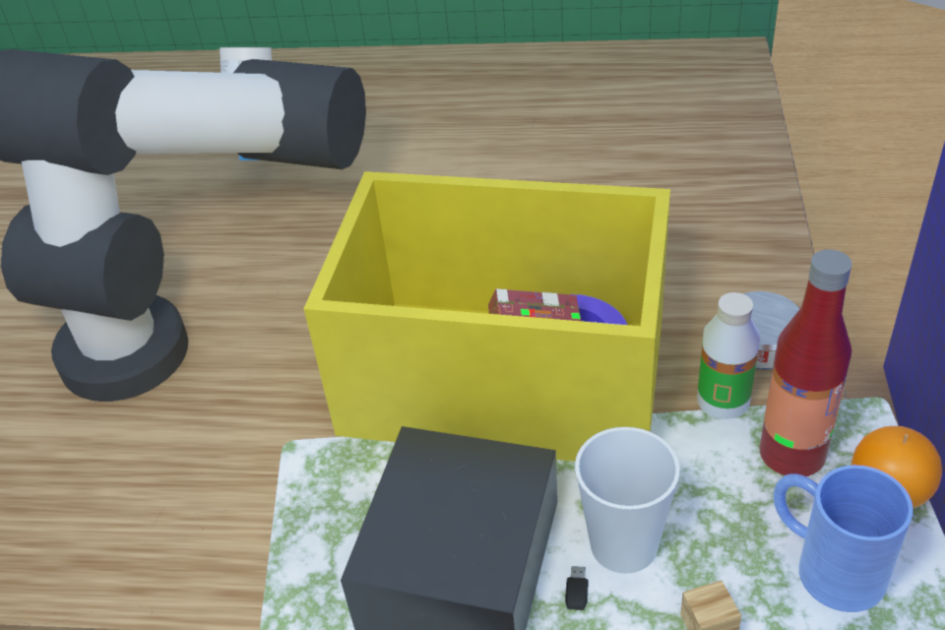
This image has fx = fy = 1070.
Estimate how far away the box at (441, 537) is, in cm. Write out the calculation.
Physical size ≈ 15.4 cm
Endpoints: (362, 525), (545, 553)
Size in the image = √((545 − 362)² + (553 − 525)²) = 185 px
Distance = focal length × physical size / size in the image = 1070 × 15.4 / 185 = 89.1 cm
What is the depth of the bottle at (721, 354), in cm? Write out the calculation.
Physical size ≈ 4.9 cm
Endpoints: (701, 352), (756, 358)
Size in the image = √((756 − 701)² + (358 − 352)²) = 55 px
Distance = focal length × physical size / size in the image = 1070 × 4.9 / 55 = 95.3 cm
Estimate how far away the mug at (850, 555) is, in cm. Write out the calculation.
Physical size ≈ 11.7 cm
Endpoints: (837, 469), (859, 610)
Size in the image = √((859 − 837)² + (610 − 469)²) = 143 px
Distance = focal length × physical size / size in the image = 1070 × 11.7 / 143 = 87.5 cm
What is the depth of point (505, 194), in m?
1.038
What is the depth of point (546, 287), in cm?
111.2
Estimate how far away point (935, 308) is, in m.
1.683
